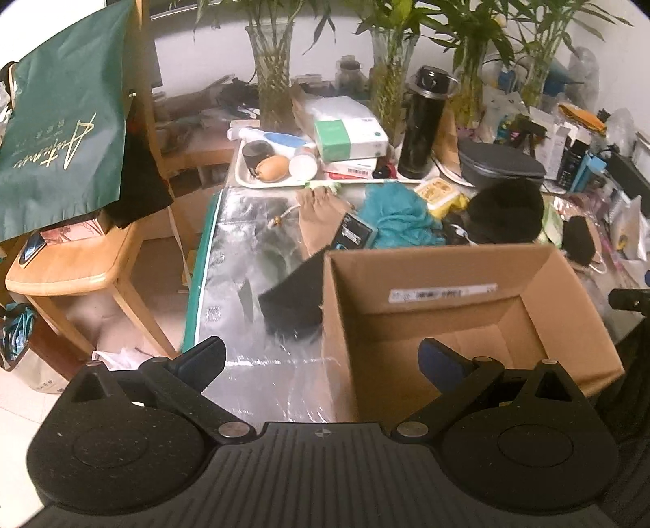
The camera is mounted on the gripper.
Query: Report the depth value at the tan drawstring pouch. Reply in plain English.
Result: The tan drawstring pouch sits about 0.480 m away.
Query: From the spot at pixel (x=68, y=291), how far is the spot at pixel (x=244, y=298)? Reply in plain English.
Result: My estimate is 0.395 m.
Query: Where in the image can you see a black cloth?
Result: (x=292, y=300)
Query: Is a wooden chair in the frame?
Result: Yes.
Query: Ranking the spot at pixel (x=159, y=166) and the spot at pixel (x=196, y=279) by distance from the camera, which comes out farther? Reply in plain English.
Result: The spot at pixel (x=159, y=166) is farther.
